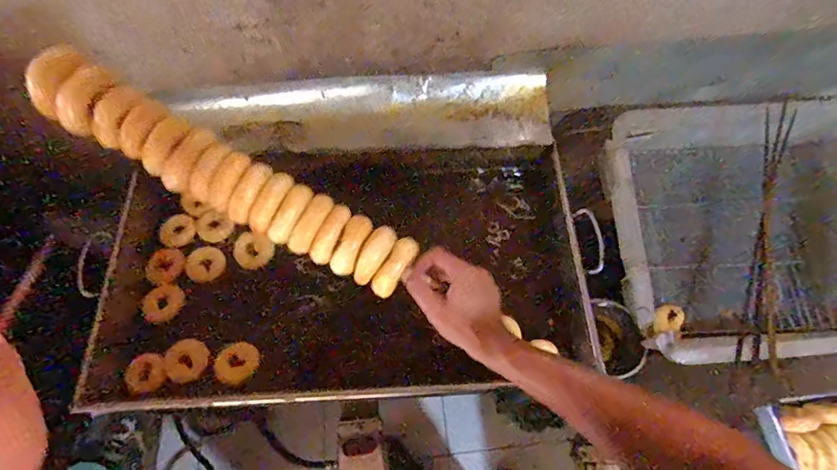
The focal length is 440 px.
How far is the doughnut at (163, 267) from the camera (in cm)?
87.4
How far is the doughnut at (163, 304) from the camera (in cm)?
84.9
